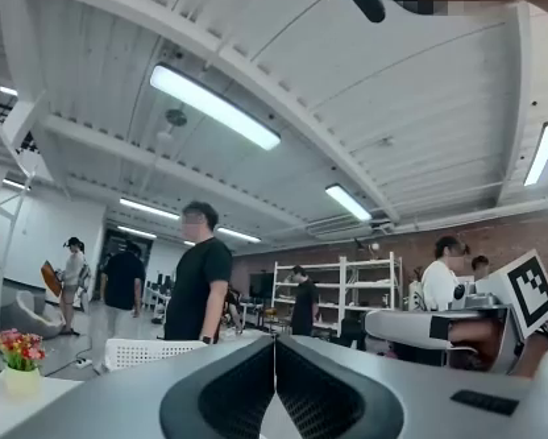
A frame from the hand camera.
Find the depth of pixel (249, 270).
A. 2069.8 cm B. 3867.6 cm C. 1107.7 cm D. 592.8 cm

D.

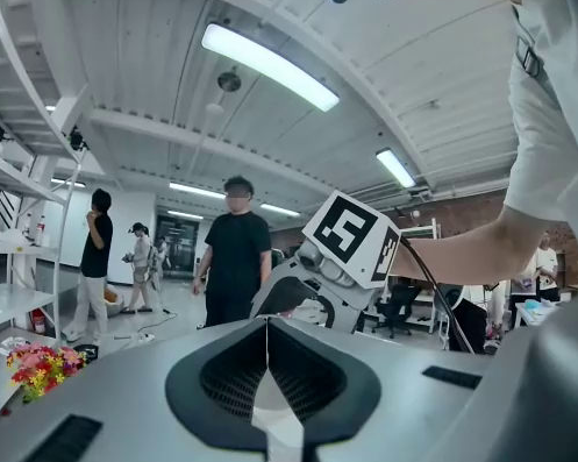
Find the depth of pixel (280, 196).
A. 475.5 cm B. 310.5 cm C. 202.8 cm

A.

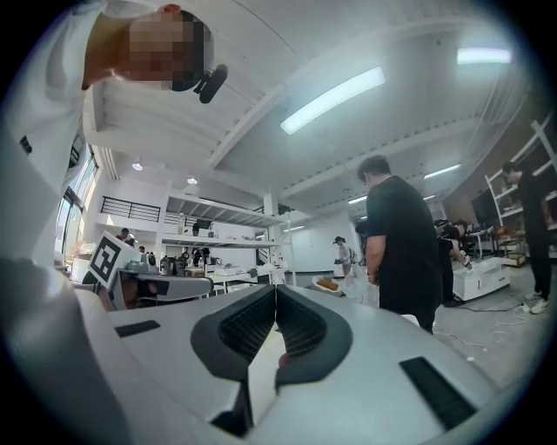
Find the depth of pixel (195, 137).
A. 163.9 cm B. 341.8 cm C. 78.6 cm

A.

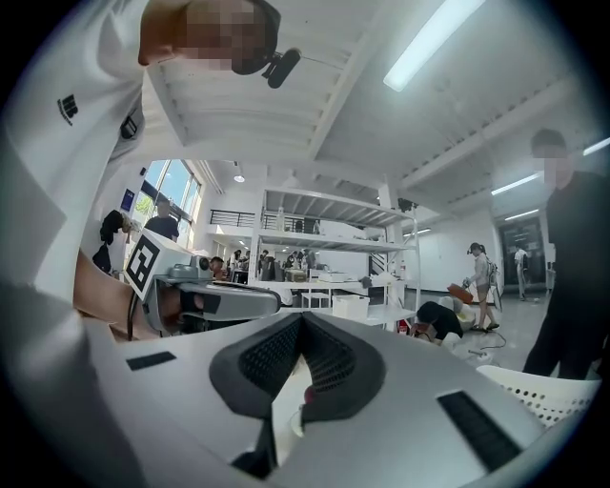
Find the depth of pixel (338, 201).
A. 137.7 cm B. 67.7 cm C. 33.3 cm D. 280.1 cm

A.

